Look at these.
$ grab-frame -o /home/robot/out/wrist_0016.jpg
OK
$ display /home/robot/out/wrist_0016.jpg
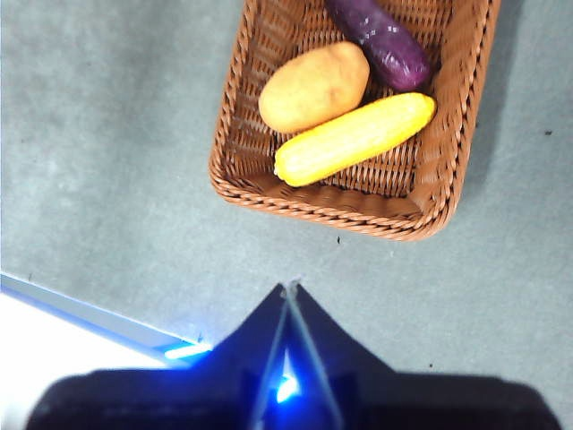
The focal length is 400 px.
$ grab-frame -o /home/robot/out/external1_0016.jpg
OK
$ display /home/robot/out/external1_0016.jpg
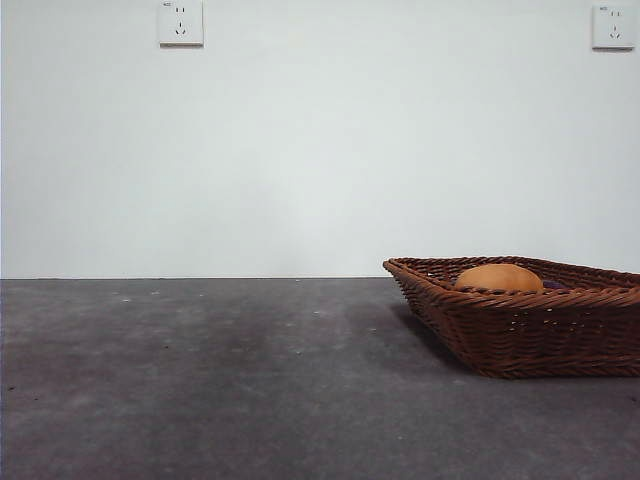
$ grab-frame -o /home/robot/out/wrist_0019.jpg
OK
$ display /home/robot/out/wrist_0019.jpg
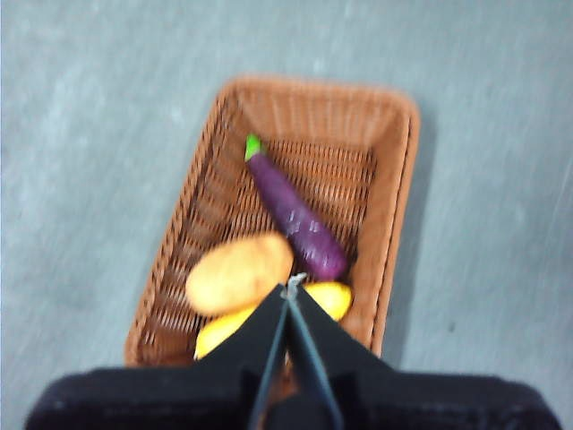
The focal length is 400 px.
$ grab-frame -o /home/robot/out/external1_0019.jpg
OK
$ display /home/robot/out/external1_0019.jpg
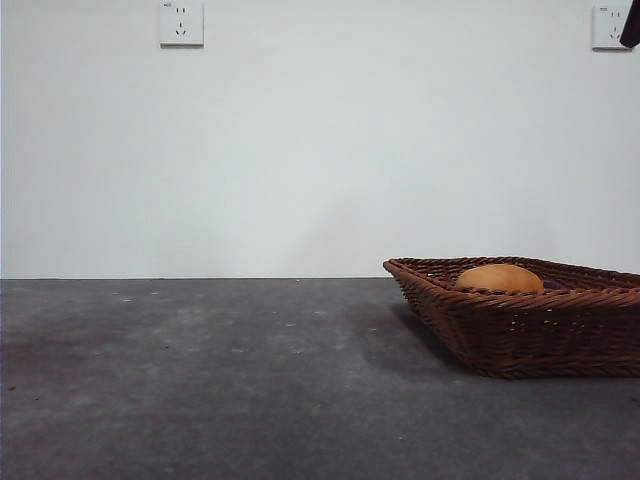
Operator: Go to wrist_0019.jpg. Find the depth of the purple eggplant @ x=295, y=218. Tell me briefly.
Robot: About 348 mm from the camera.
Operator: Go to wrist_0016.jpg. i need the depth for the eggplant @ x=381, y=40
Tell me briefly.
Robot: About 308 mm.
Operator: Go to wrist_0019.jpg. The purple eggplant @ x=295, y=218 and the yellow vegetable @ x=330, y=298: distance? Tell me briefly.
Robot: ~74 mm
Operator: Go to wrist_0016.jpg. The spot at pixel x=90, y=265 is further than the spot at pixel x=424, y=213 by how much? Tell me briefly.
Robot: 146 mm behind.
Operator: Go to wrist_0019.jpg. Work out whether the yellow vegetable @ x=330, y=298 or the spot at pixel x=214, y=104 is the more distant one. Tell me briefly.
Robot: The spot at pixel x=214, y=104 is the farther one.
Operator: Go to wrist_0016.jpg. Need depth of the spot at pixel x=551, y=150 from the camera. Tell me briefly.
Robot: Its depth is about 317 mm.
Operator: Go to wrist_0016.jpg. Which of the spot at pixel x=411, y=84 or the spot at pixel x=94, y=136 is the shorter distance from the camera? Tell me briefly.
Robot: The spot at pixel x=411, y=84.
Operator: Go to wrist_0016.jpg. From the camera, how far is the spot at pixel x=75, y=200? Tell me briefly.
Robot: Its depth is about 444 mm.
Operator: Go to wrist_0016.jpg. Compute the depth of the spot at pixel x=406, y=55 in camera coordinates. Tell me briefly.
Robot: Close to 304 mm.
